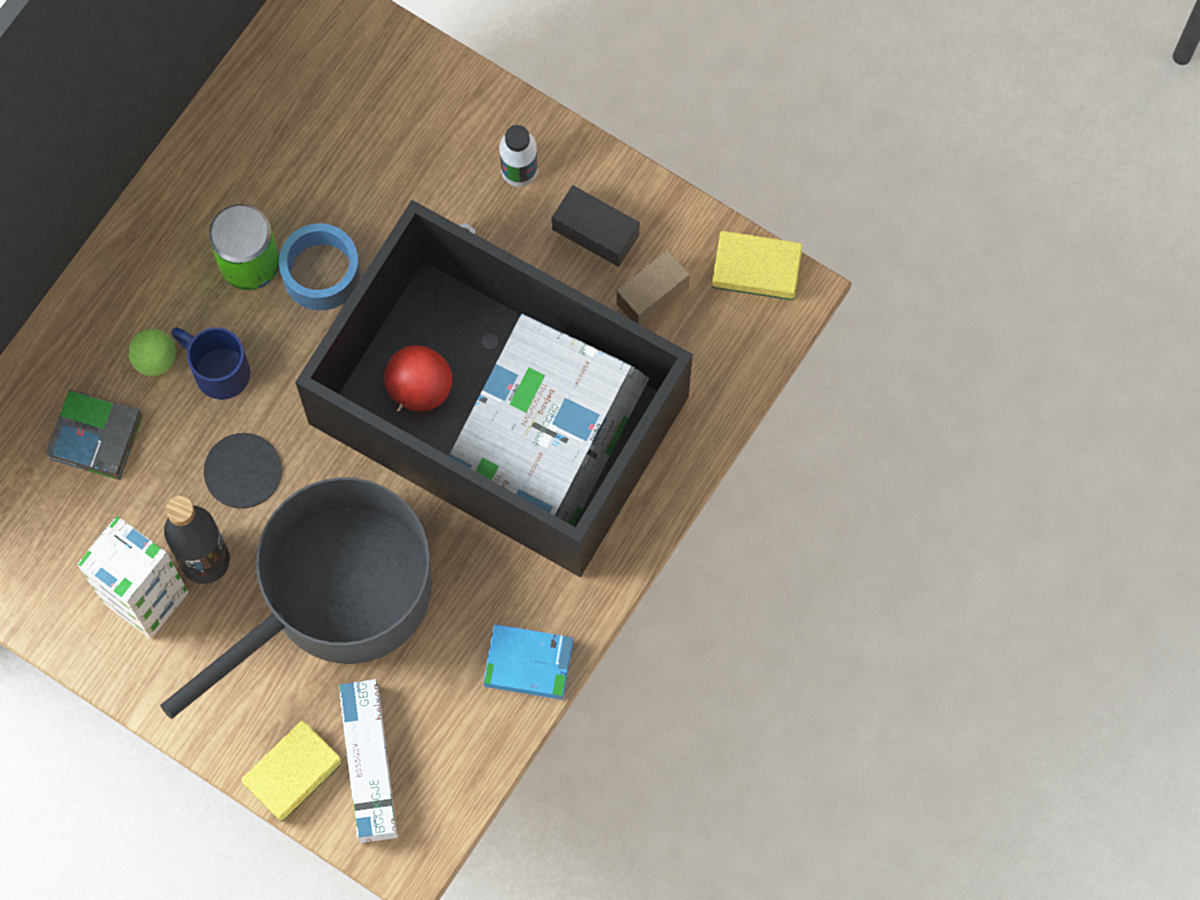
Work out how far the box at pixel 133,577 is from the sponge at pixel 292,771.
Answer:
approx. 1.0 feet
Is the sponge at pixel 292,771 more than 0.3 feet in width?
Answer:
no
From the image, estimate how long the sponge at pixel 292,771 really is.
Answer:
approx. 0.3 feet
